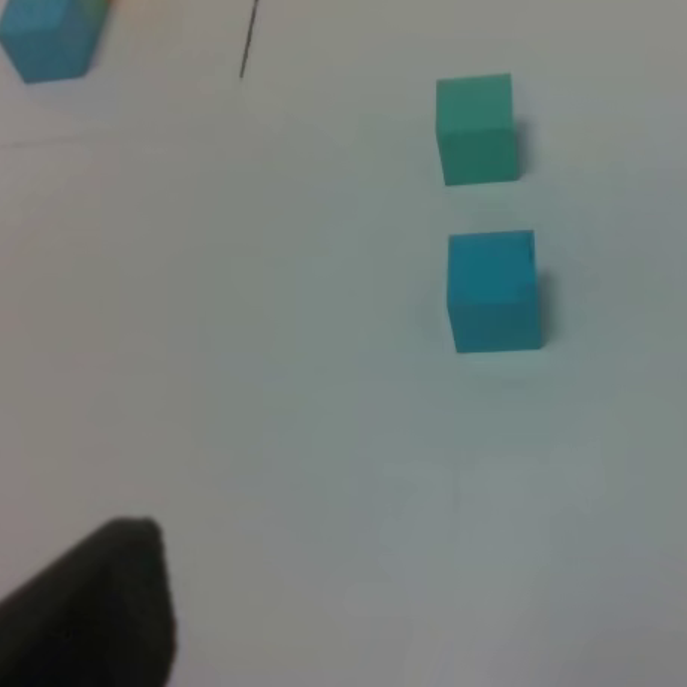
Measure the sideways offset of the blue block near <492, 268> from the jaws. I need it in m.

Right: 0.020 m

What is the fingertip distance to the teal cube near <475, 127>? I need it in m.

Approximately 0.342 m

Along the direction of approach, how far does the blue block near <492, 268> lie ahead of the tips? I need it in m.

Approximately 0.263 m

